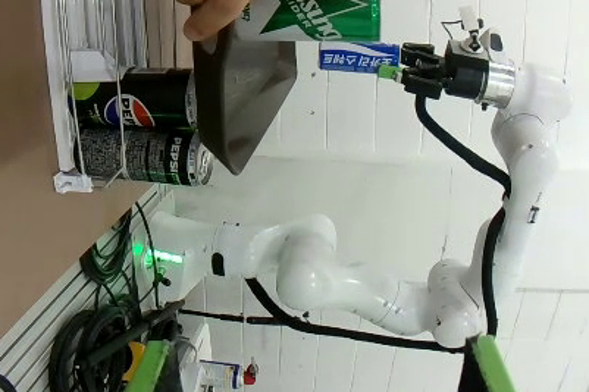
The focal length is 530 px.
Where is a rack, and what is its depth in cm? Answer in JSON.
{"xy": [112, 15], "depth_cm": 57.7}
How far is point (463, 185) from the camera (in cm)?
188.3
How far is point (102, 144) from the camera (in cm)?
50.6
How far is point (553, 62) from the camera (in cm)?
169.5
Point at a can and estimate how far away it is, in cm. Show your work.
Location: (153, 99)
Opposite edges: (134, 69), (134, 126)
Apparent size = 126 − 69 = 57 px
Actual size ≈ 5.4 cm
Depth = focal length × actual size / apparent size = 530 × 5.4 / 57 = 50.2 cm
